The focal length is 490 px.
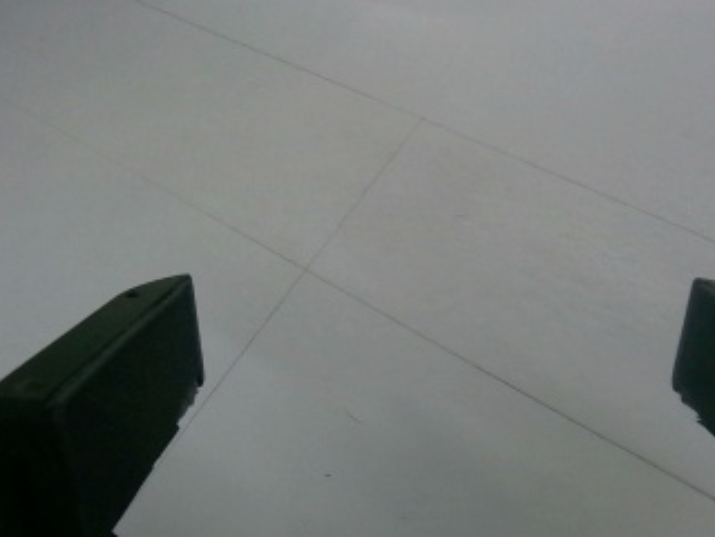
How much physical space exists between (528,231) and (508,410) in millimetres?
73

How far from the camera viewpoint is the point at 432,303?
18.5 centimetres

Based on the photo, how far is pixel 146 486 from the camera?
0.167m

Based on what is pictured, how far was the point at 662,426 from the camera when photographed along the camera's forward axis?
6.11 inches

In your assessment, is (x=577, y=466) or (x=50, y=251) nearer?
(x=577, y=466)

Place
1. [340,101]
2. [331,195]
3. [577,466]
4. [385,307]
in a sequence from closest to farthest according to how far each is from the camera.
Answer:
[577,466] → [385,307] → [331,195] → [340,101]

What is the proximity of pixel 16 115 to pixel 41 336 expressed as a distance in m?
0.129

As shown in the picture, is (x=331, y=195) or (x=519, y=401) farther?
(x=331, y=195)

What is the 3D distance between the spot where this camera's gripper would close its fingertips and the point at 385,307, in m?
0.075

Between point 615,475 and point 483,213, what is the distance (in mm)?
107

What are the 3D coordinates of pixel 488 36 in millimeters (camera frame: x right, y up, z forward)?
(68, 120, 247)

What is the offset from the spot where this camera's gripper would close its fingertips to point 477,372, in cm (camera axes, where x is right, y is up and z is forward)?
(2.6, -2.9, 5.9)

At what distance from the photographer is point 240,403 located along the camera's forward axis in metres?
0.176

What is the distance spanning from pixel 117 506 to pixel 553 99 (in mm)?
229

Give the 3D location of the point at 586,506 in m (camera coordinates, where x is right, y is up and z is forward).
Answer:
(0.073, -0.076, 0.149)

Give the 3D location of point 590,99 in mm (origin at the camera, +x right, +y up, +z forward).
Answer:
(110, 79, 221)

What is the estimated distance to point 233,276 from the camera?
19.9 cm

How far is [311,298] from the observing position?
191 mm

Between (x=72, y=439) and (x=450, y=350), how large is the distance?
13.4 cm

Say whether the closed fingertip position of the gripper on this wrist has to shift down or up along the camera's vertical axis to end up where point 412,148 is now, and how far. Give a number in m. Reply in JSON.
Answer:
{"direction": "up", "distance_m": 0.063}

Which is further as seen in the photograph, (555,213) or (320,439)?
(555,213)

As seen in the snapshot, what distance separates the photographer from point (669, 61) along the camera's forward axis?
22.7 centimetres

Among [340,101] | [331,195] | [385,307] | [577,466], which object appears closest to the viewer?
[577,466]

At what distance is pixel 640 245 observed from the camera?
0.185m

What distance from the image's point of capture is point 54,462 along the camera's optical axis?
0.199 feet

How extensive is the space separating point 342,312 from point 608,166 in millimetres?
130

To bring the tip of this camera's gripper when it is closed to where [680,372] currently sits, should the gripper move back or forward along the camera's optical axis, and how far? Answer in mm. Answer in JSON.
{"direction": "back", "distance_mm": 27}
